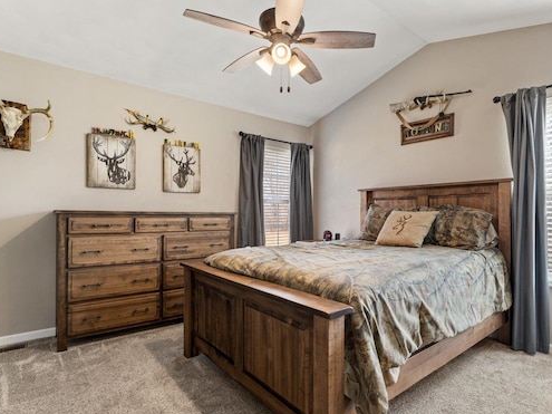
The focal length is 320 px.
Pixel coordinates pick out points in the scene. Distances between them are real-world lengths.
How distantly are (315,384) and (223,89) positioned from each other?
3443mm

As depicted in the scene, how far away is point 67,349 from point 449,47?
4650mm

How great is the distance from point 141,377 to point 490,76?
394 cm

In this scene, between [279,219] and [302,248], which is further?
[279,219]

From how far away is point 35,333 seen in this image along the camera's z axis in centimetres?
312

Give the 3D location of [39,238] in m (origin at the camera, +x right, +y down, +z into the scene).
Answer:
(-2.17, 0.30, 3.17)

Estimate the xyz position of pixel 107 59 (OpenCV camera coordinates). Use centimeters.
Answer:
(-158, -139, 326)

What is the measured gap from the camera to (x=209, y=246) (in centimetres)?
350

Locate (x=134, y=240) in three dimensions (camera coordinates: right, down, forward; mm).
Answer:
(-1309, 319, 3113)

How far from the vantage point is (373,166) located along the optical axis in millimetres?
4087

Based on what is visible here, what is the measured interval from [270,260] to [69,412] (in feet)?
4.68

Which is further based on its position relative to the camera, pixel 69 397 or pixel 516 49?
pixel 516 49

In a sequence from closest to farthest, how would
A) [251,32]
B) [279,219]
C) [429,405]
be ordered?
[429,405] → [251,32] → [279,219]

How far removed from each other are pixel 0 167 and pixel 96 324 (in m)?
1.59

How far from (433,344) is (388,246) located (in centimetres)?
113

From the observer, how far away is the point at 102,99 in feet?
11.4

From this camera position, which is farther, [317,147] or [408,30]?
[317,147]

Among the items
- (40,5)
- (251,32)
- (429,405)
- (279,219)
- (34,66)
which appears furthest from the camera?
(279,219)

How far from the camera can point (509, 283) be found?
2.53 meters

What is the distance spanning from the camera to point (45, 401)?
2037 millimetres

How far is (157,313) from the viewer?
3.21 m

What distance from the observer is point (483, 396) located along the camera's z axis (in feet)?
6.03

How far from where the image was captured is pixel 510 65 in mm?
2794
